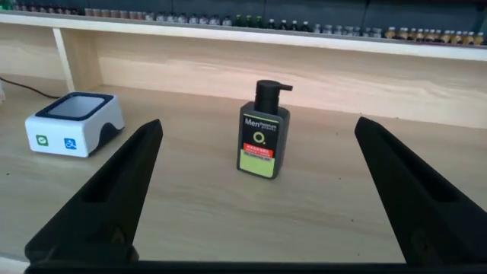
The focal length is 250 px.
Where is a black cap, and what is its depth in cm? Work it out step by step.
Position in the image: (268, 90)
Edge pixels: (268, 112), (275, 81)
Size in the image = sqrt((275 - 268)^2 + (112 - 81)^2) = 32 px
Actual size: about 4.3 cm
Distance from the camera = focal length * actual size / size in the image = 250 * 4.3 / 32 = 33.6 cm
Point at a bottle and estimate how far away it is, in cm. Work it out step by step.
Position in the image: (264, 117)
Edge pixels: (255, 175), (270, 81)
Size in the image = sqrt((270 - 255)^2 + (175 - 81)^2) = 95 px
Actual size: about 14.1 cm
Distance from the camera = focal length * actual size / size in the image = 250 * 14.1 / 95 = 37.1 cm
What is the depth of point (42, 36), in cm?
69.2
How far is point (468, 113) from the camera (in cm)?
53.3
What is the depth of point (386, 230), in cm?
28.8
